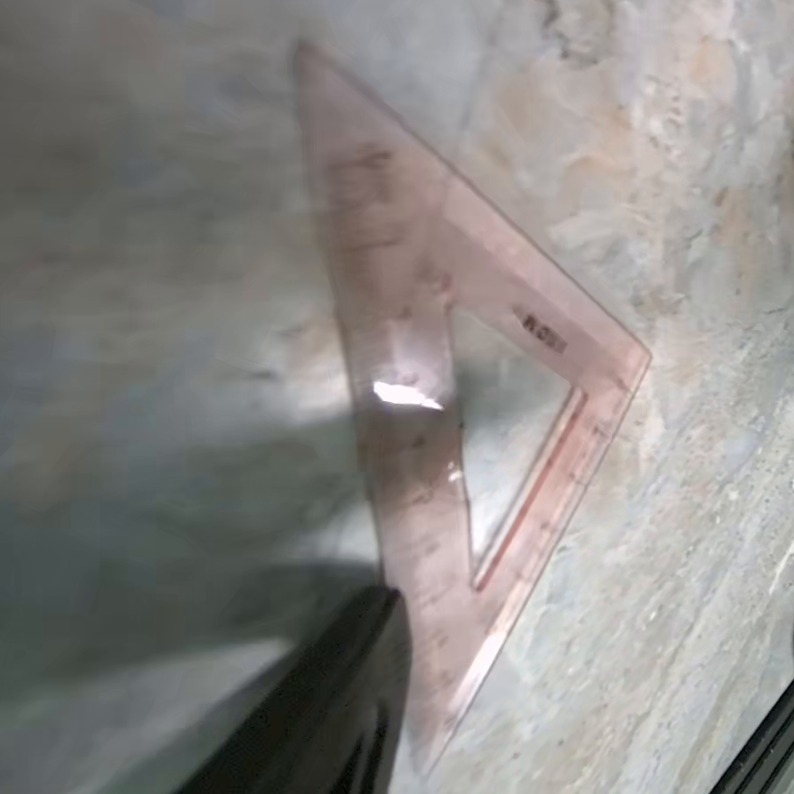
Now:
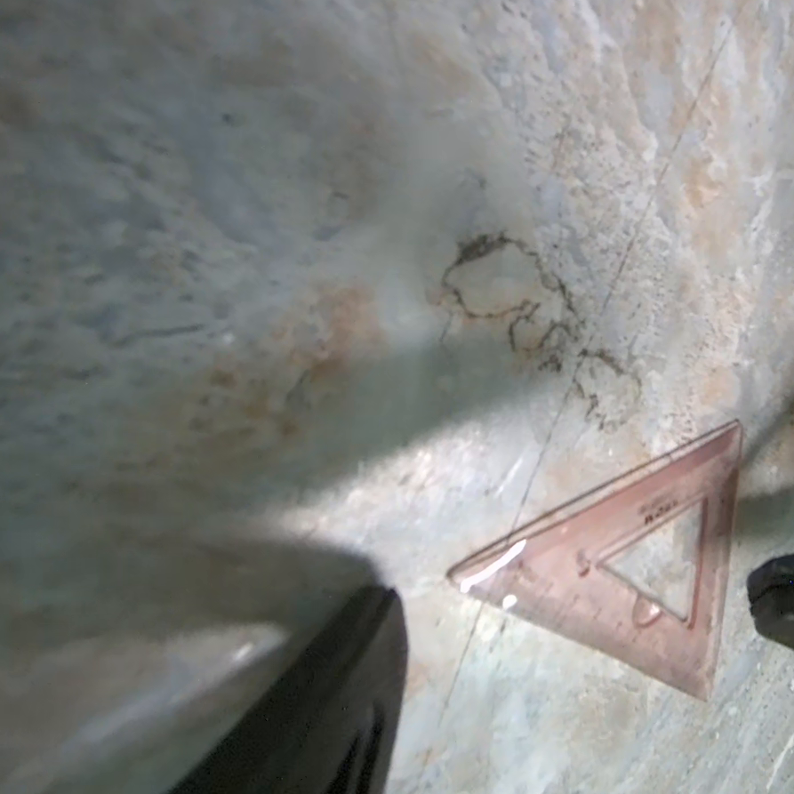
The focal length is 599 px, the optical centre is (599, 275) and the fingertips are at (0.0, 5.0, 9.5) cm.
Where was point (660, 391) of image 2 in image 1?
[639, 36]
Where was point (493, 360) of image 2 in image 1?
out of view
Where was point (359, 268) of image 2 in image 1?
out of view
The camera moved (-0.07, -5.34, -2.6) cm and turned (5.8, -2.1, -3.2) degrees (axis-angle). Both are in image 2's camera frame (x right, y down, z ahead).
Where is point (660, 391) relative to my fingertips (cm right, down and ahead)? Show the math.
In image 1: (639, 36)
Lens distortion: small
Corrected for the turn = (639, 36) rotated by (-5.8, 2.1, 3.2) degrees = (671, 106)
Disparity in y = 106 - 391 = -285 px
Pixels from centre = 106 - 275 = -169 px
Depth = (focal length × move down - pixels from centre × move ahead) / disparity = (599 × (-5.34) - (-169) × (-2.6)) / (-285) = (-3198.66 - 439.4) / (-285) = -3638.06 / (-285) = 12.8 cm
Right of the camera ≈ 1.3 cm
Down from the camera ≈ 2.3 cm
Offset = (right, down, depth) - fingertips = (1.3, 2.3, 12.8) - (0.0, 5.0, 9.5) = (1.3, -2.7, 3.3) cm
Between the fingers? no
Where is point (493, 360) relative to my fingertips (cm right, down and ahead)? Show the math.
In image 1: out of view, so can't triangulate
Depth ≈ 10.3 cm
Right of the camera = (x - centre x) × depth / focal length = (493 - 599) × 10.3 / 599 = -1.8 cm
Down from the camera = (y - centre y) × depth / focal length = (360 - 275) × 10.3 / 599 = 1.5 cm
Offset = (right, down, depth) - fingertips = (-1.8, 1.5, 10.3) - (0.0, 5.0, 9.5) = (-1.8, -3.5, 0.8) cm
Between the fingers? no
